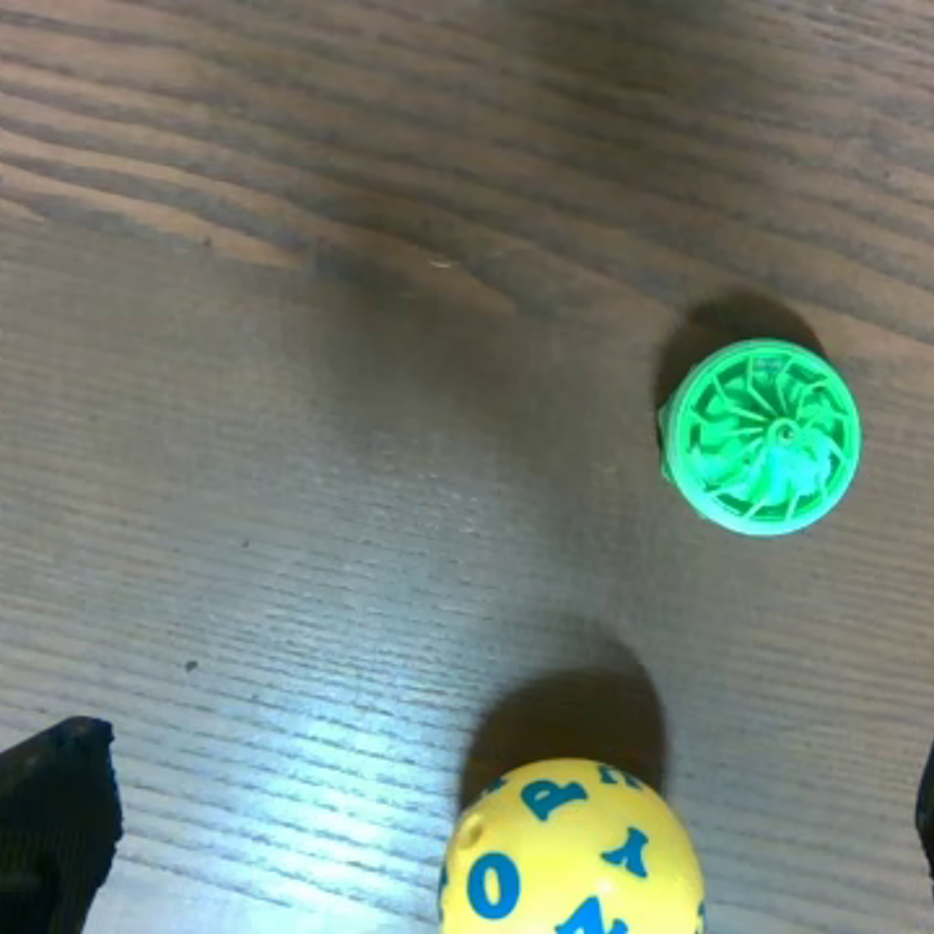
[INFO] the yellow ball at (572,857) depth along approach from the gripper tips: 6 centimetres
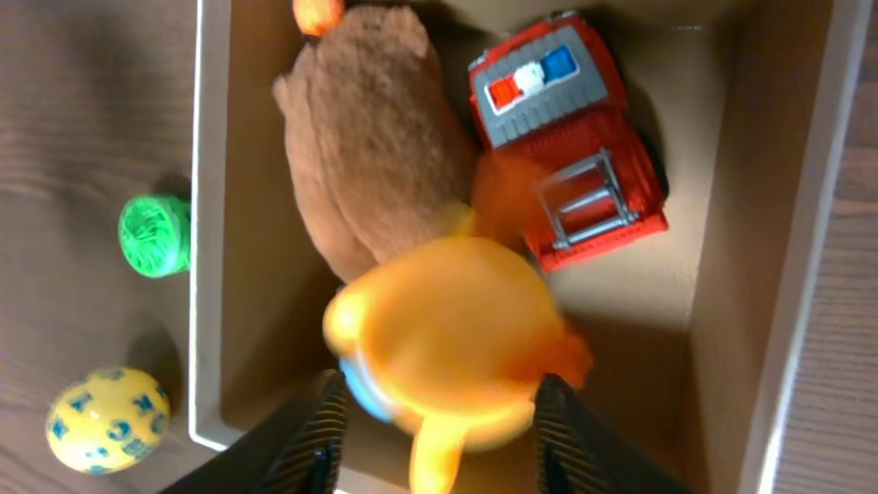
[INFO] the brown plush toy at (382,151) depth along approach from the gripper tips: 7 centimetres
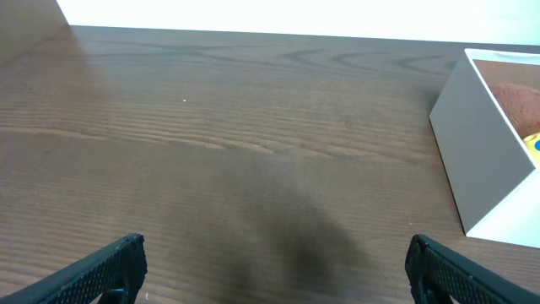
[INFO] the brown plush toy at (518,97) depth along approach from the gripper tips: 19 centimetres
